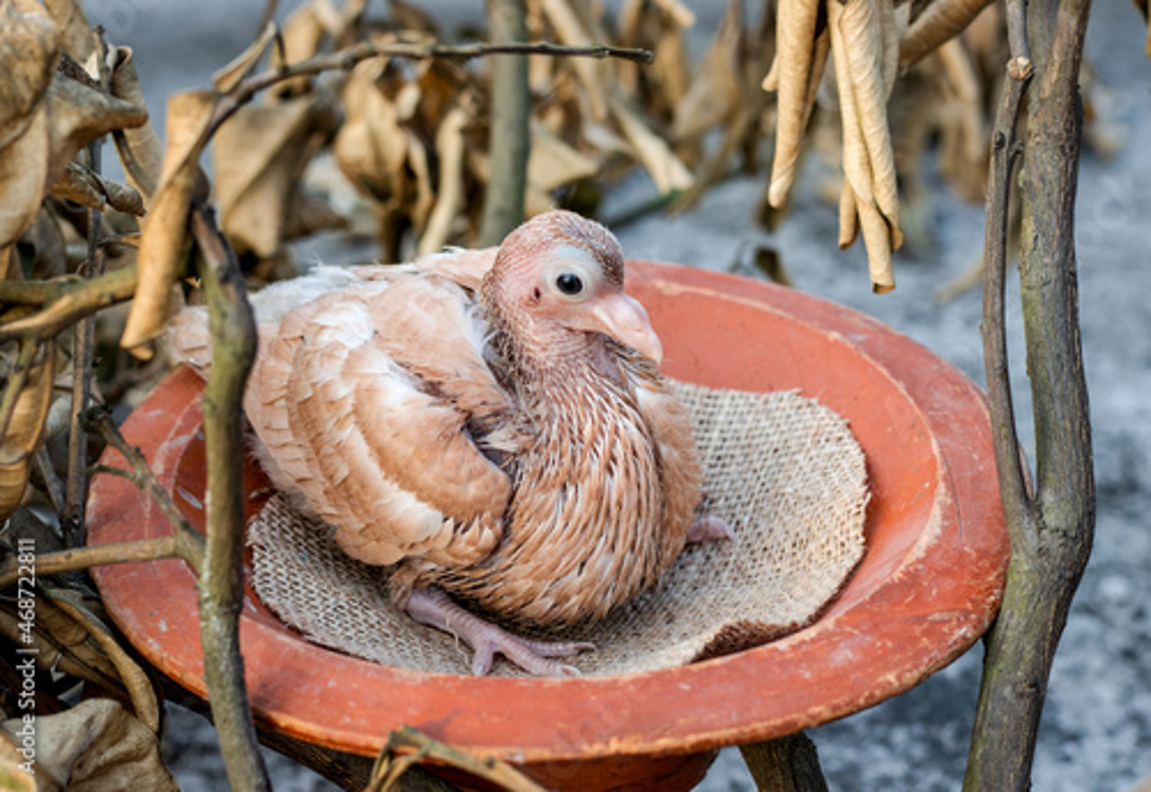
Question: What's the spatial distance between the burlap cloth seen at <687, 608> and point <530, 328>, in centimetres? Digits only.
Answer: 10.3

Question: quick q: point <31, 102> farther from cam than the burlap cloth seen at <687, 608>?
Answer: Nope

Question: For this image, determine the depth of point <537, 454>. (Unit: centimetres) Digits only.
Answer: 57.0

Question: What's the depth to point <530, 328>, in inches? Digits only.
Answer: 22.5

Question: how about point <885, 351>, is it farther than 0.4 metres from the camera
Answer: Yep

